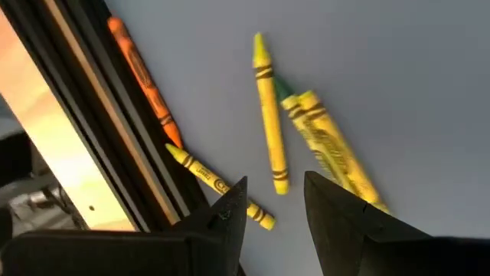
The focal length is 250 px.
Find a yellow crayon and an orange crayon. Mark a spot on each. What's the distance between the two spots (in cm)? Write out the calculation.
Yellow crayon: pixel (262, 65), depth: about 13.5 cm
Orange crayon: pixel (115, 22), depth: about 16.3 cm
Gap in the image plane: about 10.3 cm
Depth gap = 16.3 - 13.5 = 2.8 cm
Straight-line distance = sqrt(gap in the image plane^2 + depth gap^2) = sqrt(10.3^2 + 2.8^2) = 10.7 cm
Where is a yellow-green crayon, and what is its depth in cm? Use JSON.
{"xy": [322, 121], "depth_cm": 13.2}
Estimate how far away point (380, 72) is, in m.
0.119
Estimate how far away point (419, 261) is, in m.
0.041
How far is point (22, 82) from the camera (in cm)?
24.1
